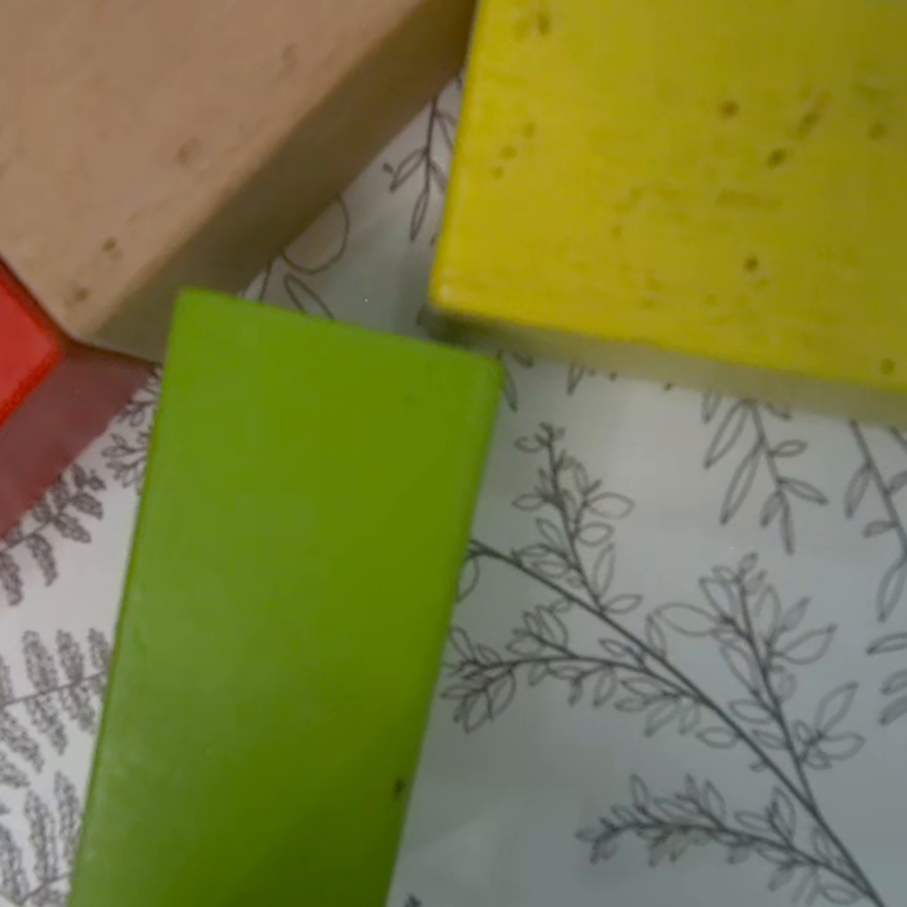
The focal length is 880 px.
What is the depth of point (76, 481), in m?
0.110
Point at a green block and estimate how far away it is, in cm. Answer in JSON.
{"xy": [276, 664], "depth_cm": 7.9}
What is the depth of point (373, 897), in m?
0.080
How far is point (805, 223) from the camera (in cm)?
7.4
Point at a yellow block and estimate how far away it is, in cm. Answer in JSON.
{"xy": [821, 175], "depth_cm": 7.3}
